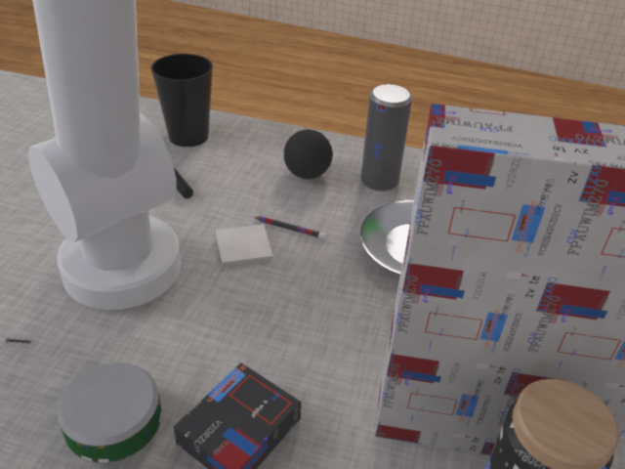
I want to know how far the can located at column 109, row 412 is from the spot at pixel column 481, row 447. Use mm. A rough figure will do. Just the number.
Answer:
322
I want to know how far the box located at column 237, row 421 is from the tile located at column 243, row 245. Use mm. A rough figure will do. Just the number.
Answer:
254
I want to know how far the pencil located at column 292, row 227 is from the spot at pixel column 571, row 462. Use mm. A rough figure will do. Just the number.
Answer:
457
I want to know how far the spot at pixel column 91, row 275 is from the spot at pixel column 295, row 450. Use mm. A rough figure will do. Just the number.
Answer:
282
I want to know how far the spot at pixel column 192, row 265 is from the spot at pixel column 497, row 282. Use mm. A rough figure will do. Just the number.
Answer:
399
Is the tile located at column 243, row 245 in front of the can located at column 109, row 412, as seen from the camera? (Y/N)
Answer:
N.
